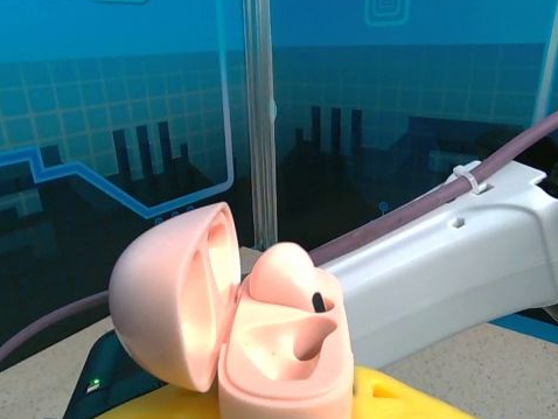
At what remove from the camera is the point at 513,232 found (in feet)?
0.577

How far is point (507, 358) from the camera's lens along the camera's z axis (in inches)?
24.19

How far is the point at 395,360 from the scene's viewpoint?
0.195m

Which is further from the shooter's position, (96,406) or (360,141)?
(360,141)

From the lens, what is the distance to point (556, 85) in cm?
61.5

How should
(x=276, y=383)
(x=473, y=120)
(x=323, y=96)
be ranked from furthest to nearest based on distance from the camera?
(x=323, y=96), (x=473, y=120), (x=276, y=383)

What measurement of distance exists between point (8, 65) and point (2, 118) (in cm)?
6.6

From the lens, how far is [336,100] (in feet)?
2.730

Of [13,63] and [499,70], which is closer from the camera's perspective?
[13,63]

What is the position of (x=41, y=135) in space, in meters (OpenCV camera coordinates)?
(-0.324, -0.100, 0.623)

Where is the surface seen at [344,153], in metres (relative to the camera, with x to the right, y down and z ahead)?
(0.123, -0.104, 0.853)

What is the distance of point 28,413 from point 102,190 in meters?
0.325

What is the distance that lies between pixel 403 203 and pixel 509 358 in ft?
1.005

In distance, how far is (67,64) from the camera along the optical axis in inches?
24.93

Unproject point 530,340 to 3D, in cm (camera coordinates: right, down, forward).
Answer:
(36.9, 19.2, 65.1)

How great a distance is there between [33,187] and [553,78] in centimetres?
72.5

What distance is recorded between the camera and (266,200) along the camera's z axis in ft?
3.218

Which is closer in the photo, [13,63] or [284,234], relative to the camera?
[13,63]

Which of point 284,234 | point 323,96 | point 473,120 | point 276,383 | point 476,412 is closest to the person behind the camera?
point 276,383

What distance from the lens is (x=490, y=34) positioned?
2.129ft

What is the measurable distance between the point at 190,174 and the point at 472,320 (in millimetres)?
706

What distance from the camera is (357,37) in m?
0.773

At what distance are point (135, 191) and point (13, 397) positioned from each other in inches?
13.57
